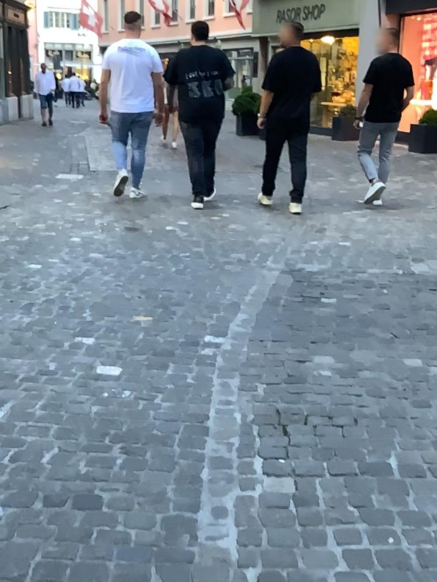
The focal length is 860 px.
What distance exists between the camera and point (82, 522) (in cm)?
245

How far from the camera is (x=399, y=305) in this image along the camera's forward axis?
15.7 ft

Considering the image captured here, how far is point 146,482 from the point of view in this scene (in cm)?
273

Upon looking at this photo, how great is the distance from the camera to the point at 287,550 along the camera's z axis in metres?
2.35

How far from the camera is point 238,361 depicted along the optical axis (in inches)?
154

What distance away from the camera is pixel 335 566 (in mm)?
2264

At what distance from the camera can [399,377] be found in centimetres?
371

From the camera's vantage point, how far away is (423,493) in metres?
2.66

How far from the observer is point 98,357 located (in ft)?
12.7
